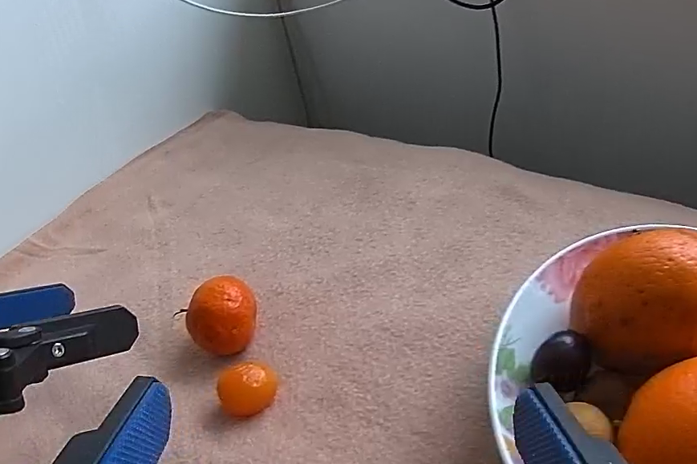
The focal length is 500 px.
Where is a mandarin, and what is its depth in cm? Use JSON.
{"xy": [222, 315], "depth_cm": 23.4}
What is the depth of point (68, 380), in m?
0.25
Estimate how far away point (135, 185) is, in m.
0.42
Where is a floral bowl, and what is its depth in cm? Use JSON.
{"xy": [524, 300], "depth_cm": 19.9}
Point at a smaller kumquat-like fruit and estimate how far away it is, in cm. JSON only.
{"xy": [248, 389], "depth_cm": 21.0}
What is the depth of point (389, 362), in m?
0.23
